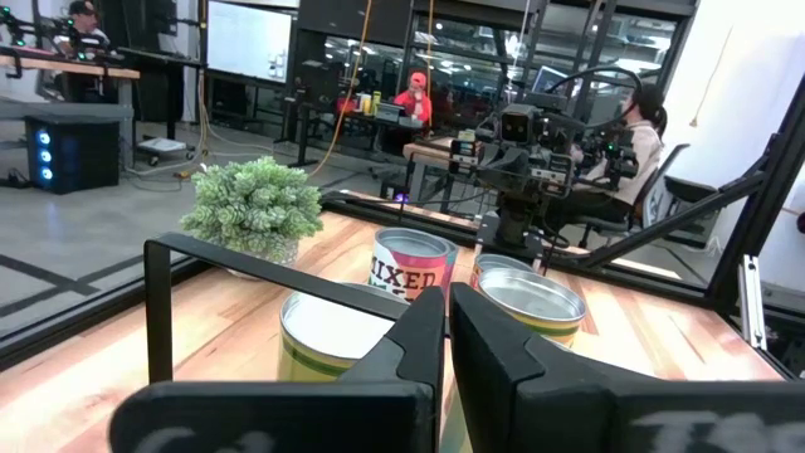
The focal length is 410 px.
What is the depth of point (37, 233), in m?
2.389
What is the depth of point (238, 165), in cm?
47.6
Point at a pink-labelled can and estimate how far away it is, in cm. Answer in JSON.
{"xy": [409, 259], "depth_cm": 26.1}
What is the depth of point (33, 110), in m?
3.047
